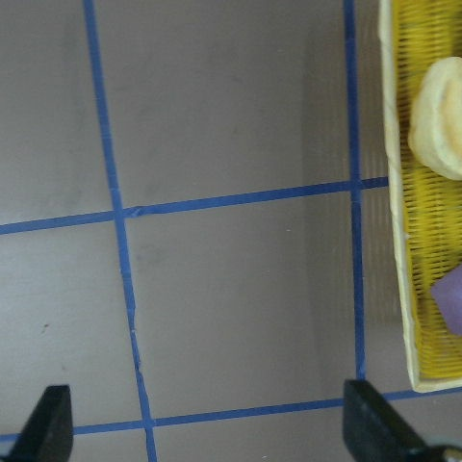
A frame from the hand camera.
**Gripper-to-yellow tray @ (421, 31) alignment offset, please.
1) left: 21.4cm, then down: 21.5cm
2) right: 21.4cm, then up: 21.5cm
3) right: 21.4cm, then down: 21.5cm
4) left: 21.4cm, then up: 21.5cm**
2

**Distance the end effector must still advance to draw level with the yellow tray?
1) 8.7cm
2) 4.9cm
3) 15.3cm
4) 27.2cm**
4

